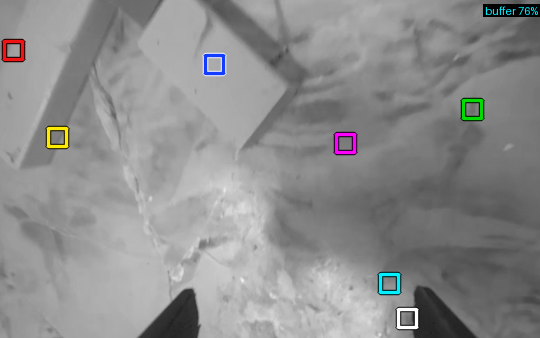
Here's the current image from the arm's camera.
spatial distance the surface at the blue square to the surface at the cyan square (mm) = 108
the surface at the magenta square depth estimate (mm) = 117
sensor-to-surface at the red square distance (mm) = 144
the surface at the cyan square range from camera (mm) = 120
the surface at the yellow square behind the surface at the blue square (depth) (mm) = 47
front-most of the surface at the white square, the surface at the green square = surface at the green square
